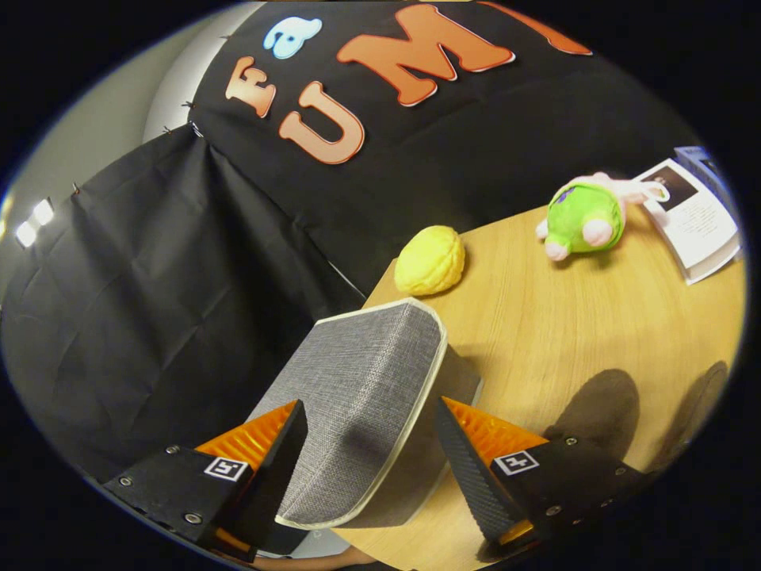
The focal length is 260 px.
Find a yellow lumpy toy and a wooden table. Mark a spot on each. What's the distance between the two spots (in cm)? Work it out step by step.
Yellow lumpy toy: at (430, 259), depth ≈ 46.5 cm
Wooden table: at (568, 341), depth ≈ 23.8 cm
Difference across the image ≈ 18.7 cm
Depth difference = 46.5 − 23.8 = 22.7 cm
Distance = √(difference across the image² + depth difference²) = √(18.7² + 22.7²) = 29.4 cm
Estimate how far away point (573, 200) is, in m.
0.241
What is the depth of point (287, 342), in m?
0.897
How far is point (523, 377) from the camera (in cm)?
25.3
